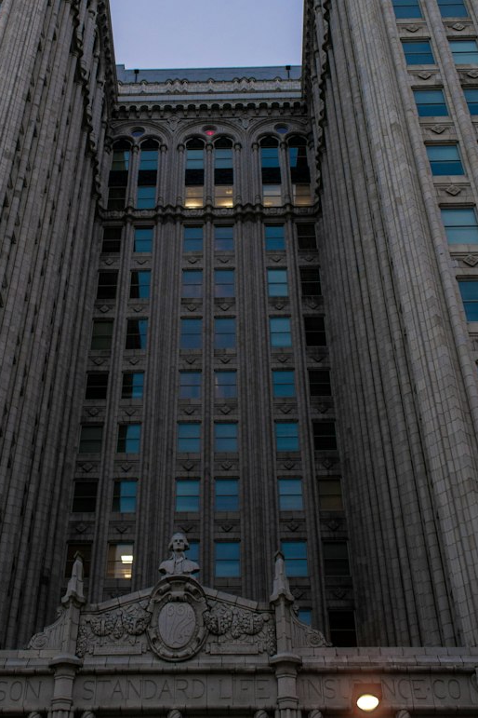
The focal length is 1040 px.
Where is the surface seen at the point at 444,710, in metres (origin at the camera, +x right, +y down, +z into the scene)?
(5.62, 9.57, 29.95)

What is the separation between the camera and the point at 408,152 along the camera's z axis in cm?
4323

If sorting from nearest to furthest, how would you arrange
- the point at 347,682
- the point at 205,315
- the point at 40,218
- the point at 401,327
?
1. the point at 347,682
2. the point at 401,327
3. the point at 40,218
4. the point at 205,315

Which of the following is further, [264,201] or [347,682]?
[264,201]

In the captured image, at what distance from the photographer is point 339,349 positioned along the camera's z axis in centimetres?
5560

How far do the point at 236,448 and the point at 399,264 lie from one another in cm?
1785

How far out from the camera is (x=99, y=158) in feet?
218

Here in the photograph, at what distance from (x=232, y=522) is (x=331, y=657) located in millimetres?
21868

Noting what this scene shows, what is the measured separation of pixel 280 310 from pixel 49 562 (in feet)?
66.9

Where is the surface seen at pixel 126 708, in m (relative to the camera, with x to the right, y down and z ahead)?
(-3.10, 9.51, 29.60)

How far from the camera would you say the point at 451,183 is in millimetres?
42090

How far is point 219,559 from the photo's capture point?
51.2 metres

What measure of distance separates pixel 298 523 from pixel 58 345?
14882 mm

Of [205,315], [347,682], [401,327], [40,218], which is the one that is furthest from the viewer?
[205,315]

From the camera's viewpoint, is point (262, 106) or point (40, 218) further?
point (262, 106)

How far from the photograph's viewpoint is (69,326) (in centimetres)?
5555

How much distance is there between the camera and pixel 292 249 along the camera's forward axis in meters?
63.7

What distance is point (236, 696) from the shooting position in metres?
29.9

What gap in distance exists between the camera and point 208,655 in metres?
30.6

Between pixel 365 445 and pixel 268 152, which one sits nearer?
pixel 365 445

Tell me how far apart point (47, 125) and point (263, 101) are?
22.9 metres

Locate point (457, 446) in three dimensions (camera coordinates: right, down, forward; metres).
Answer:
(7.15, 2.82, 34.85)

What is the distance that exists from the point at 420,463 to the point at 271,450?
17604 mm
